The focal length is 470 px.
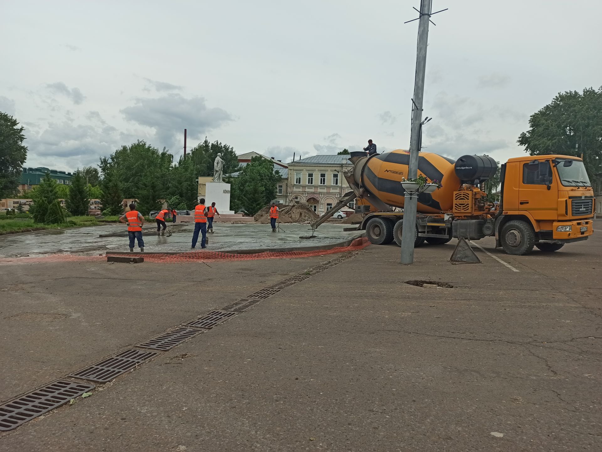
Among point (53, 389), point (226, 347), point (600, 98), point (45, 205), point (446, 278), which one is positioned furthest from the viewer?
point (600, 98)

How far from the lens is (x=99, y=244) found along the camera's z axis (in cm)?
1791

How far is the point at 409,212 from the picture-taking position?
11719 millimetres

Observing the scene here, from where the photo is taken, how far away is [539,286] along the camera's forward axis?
816cm

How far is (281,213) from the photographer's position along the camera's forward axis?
39156 mm

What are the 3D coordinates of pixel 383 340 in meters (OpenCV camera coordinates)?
(0.89, 1.23, 5.01)

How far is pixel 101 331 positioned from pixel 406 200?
27.3 ft

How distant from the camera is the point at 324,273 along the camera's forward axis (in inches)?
405

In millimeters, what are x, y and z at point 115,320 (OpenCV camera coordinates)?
(-2379, 1217, 6012)

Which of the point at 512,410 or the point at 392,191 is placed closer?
the point at 512,410

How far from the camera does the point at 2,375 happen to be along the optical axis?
4020mm

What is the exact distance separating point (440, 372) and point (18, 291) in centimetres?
735

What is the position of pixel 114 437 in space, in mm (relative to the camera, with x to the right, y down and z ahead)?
(-1165, 1325, 2936)

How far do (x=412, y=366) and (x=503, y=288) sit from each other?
4.57 metres

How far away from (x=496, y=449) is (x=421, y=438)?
43 cm

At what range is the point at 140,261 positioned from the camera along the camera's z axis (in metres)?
12.2

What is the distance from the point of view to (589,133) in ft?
188

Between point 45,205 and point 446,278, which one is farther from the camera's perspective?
point 45,205

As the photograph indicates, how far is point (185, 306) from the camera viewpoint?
6.91m

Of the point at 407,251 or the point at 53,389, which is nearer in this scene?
the point at 53,389

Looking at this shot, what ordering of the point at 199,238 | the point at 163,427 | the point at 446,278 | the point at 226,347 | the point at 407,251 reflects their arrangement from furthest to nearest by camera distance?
the point at 199,238 → the point at 407,251 → the point at 446,278 → the point at 226,347 → the point at 163,427

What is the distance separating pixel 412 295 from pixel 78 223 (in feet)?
98.5

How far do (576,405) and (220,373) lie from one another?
2.76 metres
